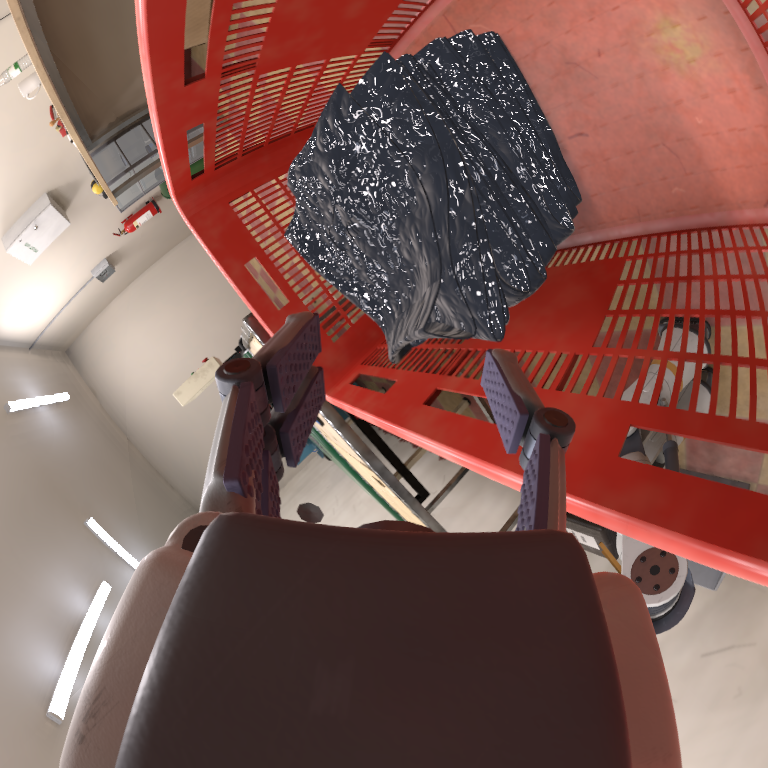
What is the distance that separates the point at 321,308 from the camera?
273.4 cm

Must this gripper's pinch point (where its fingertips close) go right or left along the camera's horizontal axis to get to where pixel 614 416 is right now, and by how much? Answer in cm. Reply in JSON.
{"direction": "right", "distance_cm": 12.7}

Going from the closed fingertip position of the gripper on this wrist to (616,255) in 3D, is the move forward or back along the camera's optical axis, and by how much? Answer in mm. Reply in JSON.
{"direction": "forward", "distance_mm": 127}

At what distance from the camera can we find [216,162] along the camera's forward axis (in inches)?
13.72

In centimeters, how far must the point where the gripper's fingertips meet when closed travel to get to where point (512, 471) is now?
10.4

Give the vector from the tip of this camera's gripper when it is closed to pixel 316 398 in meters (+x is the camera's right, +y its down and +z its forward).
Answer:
(-0.037, 0.008, 0.008)

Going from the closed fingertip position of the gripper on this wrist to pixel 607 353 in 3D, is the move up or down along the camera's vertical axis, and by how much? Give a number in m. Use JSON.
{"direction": "up", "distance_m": 0.019}

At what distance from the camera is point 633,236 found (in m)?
0.26

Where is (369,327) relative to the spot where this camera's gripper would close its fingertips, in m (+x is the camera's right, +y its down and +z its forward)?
(-0.032, -0.093, 0.415)

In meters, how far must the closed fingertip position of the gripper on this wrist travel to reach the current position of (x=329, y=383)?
0.40

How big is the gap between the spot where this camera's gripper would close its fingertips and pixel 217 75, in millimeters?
334

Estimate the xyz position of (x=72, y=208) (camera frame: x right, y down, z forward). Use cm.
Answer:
(-238.1, -134.2, 144.2)

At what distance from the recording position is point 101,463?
2444mm

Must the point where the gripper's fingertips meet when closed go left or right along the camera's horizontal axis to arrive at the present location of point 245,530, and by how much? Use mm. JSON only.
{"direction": "left", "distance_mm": 18}

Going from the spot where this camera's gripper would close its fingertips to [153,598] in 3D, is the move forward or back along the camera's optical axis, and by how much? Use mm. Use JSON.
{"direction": "back", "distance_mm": 102}

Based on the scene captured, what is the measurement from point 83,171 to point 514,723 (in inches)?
113.12

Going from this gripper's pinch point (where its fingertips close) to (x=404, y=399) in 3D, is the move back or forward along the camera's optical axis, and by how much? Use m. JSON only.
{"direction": "forward", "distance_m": 0.206}

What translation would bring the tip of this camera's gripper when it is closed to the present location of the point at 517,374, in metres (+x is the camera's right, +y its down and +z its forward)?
(0.043, -0.002, -0.015)

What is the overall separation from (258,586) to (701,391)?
0.99 m

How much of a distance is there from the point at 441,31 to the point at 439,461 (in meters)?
2.70
